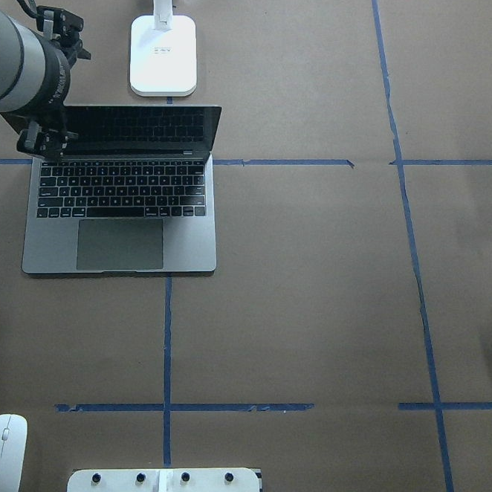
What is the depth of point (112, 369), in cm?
77.5
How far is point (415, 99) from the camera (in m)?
0.944
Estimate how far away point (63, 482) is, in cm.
71.3
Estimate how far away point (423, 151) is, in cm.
90.4
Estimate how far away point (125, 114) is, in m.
0.894
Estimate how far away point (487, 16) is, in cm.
102.0
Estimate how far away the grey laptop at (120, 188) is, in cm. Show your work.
Physical size ≈ 31.0 cm
Edges: (28, 188), (213, 188)
Apparent size = 213 - 28 = 185 px
Focal length ≈ 520 px
Distance = focal length * physical size / apparent size = 520 * 31.0 / 185 = 87.1 cm
